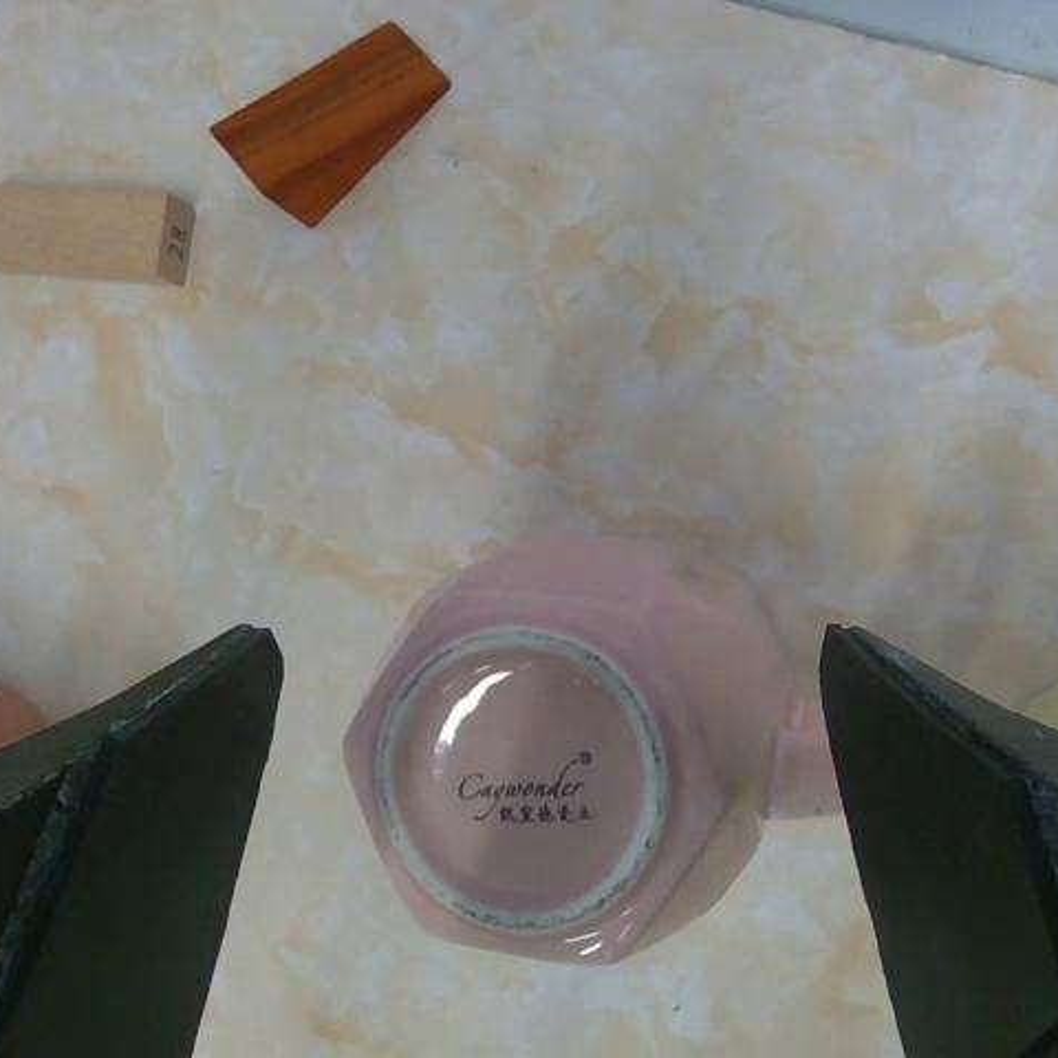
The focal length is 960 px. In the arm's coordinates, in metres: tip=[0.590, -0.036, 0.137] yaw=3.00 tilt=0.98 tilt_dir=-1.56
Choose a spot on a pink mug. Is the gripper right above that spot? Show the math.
Pink mug: pixel (587, 739)
Spot straight below the gripper: (546, 652)
Error right in the picture ≈ 0.006 m
Error up in the picture ≈ -0.013 m
Picture right, in the arm's axes = (cos(yaw), sin(yaw)) = (cos(3.00), sin(3.00)) = (-0.990, 0.141)
Picture up, in the arm's axes = (-sin(yaw), cos(yaw)) = (-0.141, -0.990)
Move = error right × picture right + error up × picture up = 0.006 × (-0.990, 0.141) + (-0.013) × (-0.141, -0.990) = (-0.004, 0.014) m
Goal = tip + move = (0.590, -0.036) + (-0.004, 0.014) = (0.586, -0.022) m
Distance to move = √((-0.004)² + 0.014²) = 0.015 m
Lined up (within 0.02 m)? 0.015 < 0.02, so yes
